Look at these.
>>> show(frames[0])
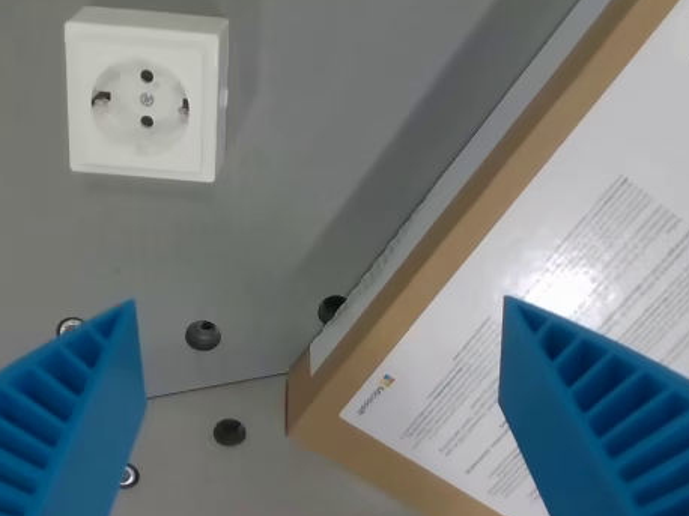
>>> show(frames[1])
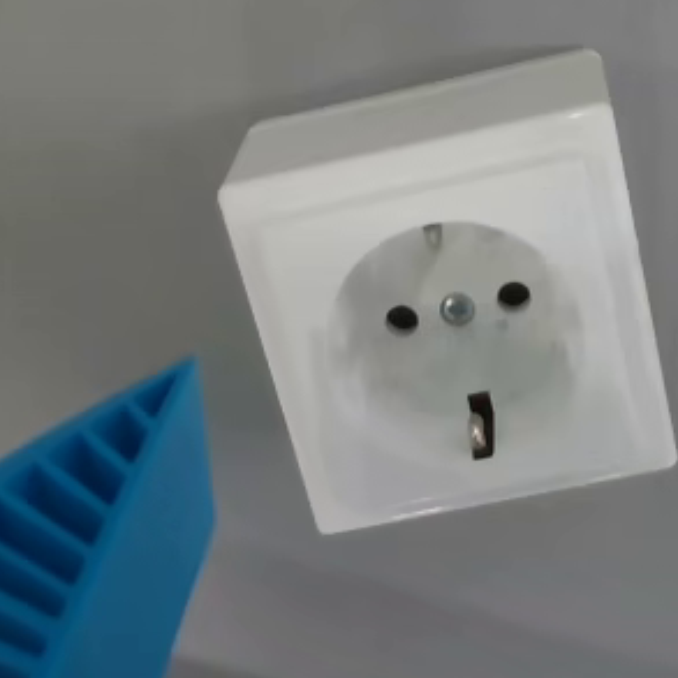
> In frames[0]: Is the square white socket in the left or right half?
left
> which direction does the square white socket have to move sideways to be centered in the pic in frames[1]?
left
